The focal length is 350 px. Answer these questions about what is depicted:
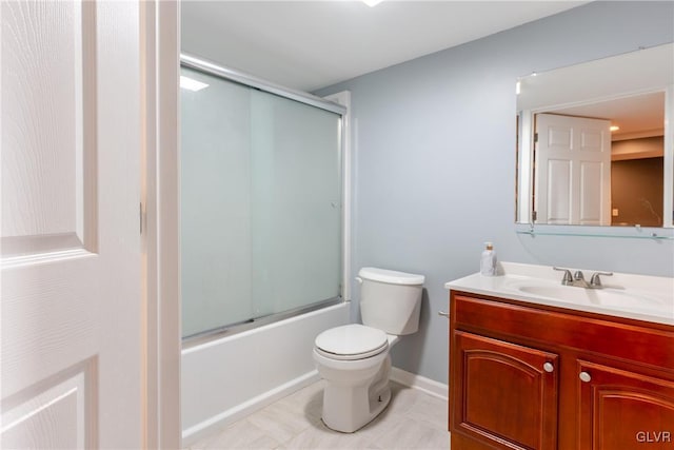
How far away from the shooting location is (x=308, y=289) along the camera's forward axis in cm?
250

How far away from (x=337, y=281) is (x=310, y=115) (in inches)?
49.7

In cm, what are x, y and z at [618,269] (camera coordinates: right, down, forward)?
(132, 21, 163)

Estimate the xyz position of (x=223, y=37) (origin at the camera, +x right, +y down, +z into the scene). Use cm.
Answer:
(-66, -110, 203)

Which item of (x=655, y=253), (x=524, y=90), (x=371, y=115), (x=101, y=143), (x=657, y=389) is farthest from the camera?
(x=371, y=115)

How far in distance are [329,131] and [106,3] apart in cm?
209

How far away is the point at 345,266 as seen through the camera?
272 cm

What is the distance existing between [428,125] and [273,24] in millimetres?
1100

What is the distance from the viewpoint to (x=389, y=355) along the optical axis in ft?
7.75

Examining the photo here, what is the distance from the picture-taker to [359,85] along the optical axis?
2.61 metres

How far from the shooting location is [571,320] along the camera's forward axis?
4.41ft

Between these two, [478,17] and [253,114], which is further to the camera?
[253,114]

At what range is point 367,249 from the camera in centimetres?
261

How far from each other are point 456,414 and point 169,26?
185 centimetres

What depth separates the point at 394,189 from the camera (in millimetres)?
2430

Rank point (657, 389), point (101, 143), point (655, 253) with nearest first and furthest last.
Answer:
point (101, 143), point (657, 389), point (655, 253)

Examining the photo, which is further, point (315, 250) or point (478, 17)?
point (315, 250)

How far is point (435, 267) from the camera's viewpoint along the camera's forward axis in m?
2.24

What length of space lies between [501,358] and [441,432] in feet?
2.15

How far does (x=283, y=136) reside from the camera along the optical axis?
2336 mm

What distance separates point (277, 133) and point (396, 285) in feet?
4.10

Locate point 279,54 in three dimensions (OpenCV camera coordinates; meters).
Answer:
(-0.37, -1.10, 2.23)

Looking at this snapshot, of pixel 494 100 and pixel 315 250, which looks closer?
pixel 494 100
